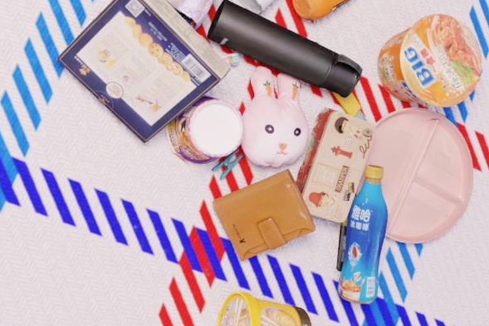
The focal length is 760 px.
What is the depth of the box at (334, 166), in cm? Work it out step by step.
Opposite edges: (350, 116), (315, 217)
True span ~ 17.2 cm
Span in the image = sqrt((350 - 315)**2 + (217 - 116)**2) = 107 px
Distance from the camera = focal length * true span / span in the image = 760 * 17.2 / 107 = 122.2 cm
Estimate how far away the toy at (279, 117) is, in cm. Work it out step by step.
Opposite edges: (267, 68), (267, 167)
True span ~ 15.6 cm
Span in the image = 167 - 68 = 99 px
Distance from the camera = focal length * true span / span in the image = 760 * 15.6 / 99 = 119.8 cm
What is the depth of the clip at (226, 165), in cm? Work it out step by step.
Opposite edges: (243, 151), (219, 178)
True span ~ 5.6 cm
Span in the image = sqrt((243 - 219)**2 + (178 - 151)**2) = 36 px
Distance from the camera = focal length * true span / span in the image = 760 * 5.6 / 36 = 118.2 cm
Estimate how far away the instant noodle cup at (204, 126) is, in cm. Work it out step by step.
Opposite edges: (166, 130), (243, 130)
True span ~ 11.5 cm
Span in the image = 243 - 166 = 77 px
Distance from the camera = focal length * true span / span in the image = 760 * 11.5 / 77 = 113.5 cm
